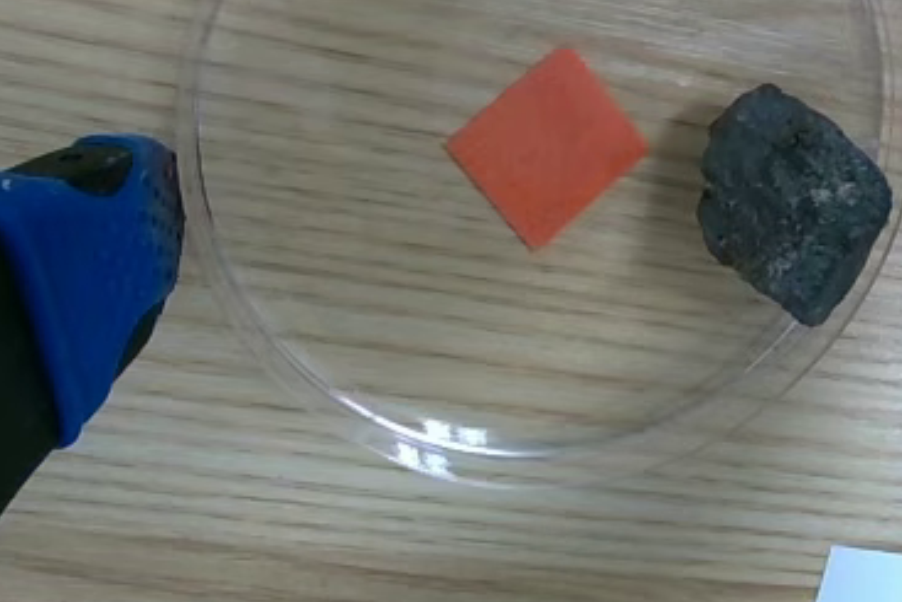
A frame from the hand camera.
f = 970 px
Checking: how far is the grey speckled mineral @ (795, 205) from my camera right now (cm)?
Around 12.4 cm.
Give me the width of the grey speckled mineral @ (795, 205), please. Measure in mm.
I'd estimate 25 mm.
